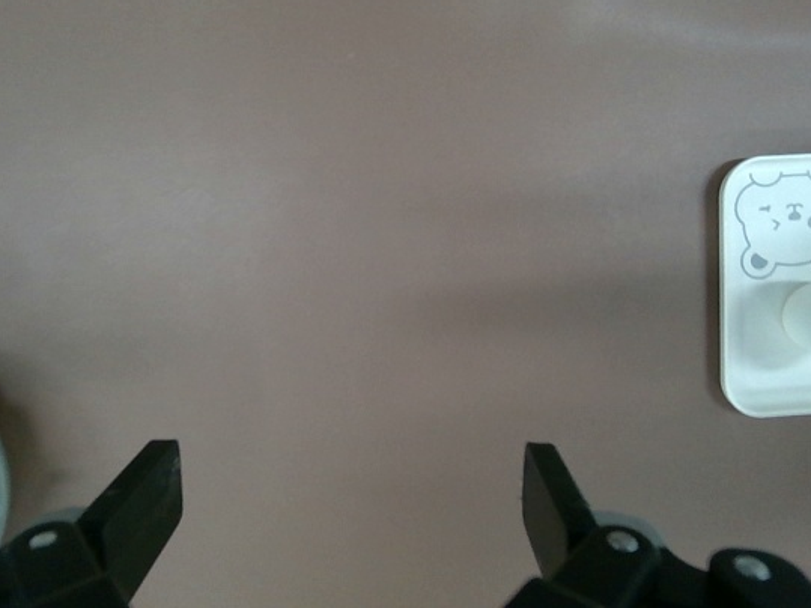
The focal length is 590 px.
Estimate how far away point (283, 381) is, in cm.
49.5
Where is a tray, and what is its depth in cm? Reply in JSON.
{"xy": [745, 383], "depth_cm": 50.0}
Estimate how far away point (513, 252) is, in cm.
49.2
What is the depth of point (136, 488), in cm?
12.6
